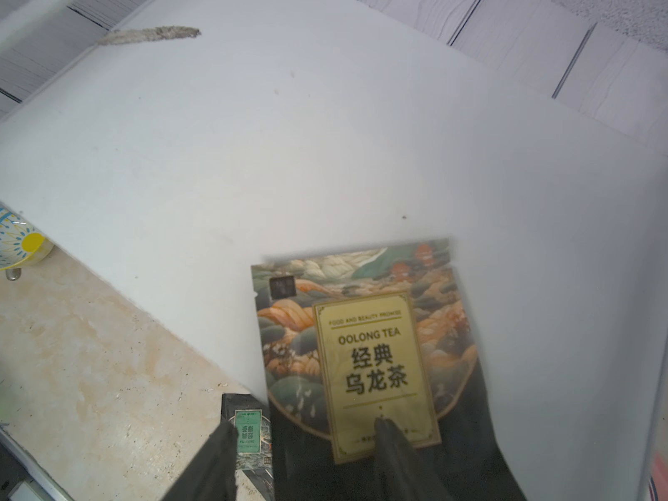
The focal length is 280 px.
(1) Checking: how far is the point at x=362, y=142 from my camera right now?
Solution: 0.138m from the camera.
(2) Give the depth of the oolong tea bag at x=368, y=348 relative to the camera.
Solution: 0.103m.
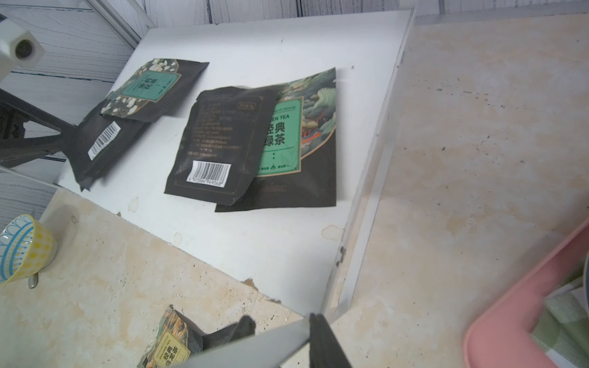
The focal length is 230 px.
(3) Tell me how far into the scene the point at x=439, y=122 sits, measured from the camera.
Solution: Roughly 0.296m.
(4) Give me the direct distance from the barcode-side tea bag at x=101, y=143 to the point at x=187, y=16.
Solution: About 0.444m, straight-line.
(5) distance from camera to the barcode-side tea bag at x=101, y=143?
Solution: It's roughly 0.203m from the lens.
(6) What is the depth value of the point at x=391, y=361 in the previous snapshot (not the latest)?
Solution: Around 0.102m.
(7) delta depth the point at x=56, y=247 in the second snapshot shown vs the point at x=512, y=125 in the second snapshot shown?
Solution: Around 0.146m deeper.
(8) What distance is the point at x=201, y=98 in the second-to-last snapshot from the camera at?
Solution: Maybe 0.135m.
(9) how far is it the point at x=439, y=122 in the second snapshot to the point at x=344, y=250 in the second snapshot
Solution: Looks like 0.253m.
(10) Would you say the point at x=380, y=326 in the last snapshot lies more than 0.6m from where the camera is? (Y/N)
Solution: N
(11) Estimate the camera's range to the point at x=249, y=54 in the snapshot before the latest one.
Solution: Approximately 0.148m.
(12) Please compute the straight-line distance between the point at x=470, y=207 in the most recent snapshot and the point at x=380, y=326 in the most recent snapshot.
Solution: Around 0.150m, point to point.
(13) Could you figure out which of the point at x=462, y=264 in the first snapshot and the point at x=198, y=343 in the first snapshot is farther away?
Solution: The point at x=462, y=264 in the first snapshot, by depth.
